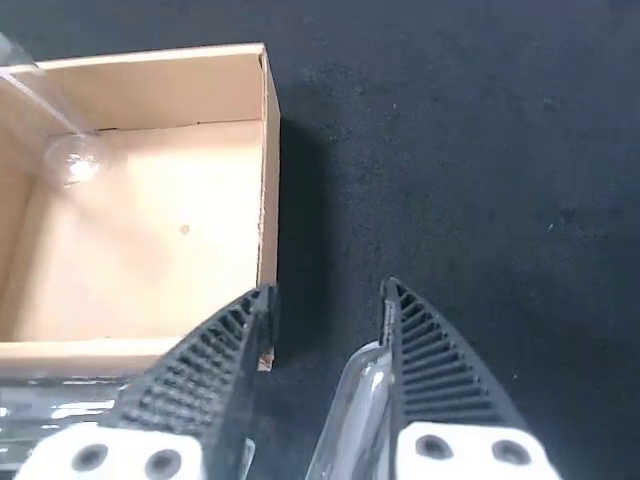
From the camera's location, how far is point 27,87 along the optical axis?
0.213 m

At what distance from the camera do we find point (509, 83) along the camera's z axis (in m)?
0.246

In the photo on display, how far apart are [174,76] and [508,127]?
0.171 m

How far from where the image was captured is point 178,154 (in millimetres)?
255

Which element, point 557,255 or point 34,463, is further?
point 557,255

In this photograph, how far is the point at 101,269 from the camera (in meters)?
0.233

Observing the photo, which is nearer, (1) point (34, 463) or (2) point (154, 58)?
(1) point (34, 463)

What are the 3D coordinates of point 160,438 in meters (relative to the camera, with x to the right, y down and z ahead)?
(-0.026, 0.034, 0.077)

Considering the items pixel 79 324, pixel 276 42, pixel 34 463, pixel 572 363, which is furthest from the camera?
pixel 276 42

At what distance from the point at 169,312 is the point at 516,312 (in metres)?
0.159

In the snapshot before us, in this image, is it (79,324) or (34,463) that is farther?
(79,324)

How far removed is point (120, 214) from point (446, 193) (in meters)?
0.171

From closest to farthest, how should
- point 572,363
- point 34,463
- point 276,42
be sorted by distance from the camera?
point 34,463, point 572,363, point 276,42

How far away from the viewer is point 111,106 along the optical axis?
0.807ft

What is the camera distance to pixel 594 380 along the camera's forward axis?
0.185 metres

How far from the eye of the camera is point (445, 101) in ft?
0.807

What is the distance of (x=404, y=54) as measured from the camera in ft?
0.863

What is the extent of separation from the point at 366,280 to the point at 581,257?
0.316 feet

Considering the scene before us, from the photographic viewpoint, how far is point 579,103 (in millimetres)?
235

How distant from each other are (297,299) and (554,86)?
176 mm

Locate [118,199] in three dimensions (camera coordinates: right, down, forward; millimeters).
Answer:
(-107, -19, 248)

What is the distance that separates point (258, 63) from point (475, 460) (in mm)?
194

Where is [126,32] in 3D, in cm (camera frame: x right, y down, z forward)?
(-12.4, -13.4, 30.1)
